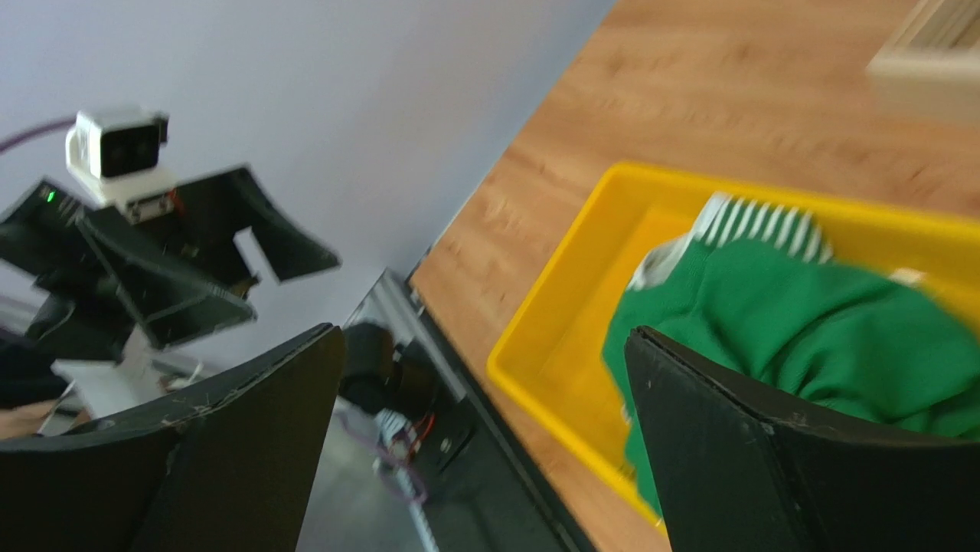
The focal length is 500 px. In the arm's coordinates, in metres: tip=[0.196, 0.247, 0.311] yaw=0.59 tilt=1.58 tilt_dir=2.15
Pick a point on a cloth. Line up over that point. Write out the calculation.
Cloth: at (798, 319)
Spot straight below the gripper: (781, 520)
Gap right in the image ≈ 0.066 m
Gap up in the image ≈ 0.077 m
Image right, in the arm's axes = (cos(yaw), sin(yaw)) = (cos(0.59), sin(0.59)) = (0.831, 0.556)
Image up, in the arm's axes = (-sin(yaw), cos(yaw)) = (-0.556, 0.831)
Move = gap right × image right + gap up × image up = 0.066 × (0.831, 0.556) + 0.077 × (-0.556, 0.831) = (0.012, 0.101) m
New position = tip + move = (0.196, 0.247) + (0.012, 0.101) = (0.208, 0.348) m
Distance to move = √(0.012² + 0.101²) = 0.102 m
Lined up before the move (within 0.02 m)? 0.102 ≥ 0.02, so no
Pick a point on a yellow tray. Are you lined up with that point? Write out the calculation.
Yellow tray: at (645, 204)
Spot straight below the gripper: (781, 520)
Gap right in the image ≈ -0.016 m
Gap up in the image ≈ 0.300 m
Image right, in the arm's axes = (cos(yaw), sin(yaw)) = (cos(0.59), sin(0.59)) = (0.831, 0.556)
Image up, in the arm's axes = (-sin(yaw), cos(yaw)) = (-0.556, 0.831)
Move = gap right × image right + gap up × image up = -0.016 × (0.831, 0.556) + 0.300 × (-0.556, 0.831) = (-0.180, 0.240) m
New position = tip + move = (0.196, 0.247) + (-0.180, 0.240) = (0.016, 0.487) m
Distance to move = √((-0.180)² + 0.240²) = 0.300 m
Lined up (within 0.02 m)? 0.300 ≥ 0.02, so no
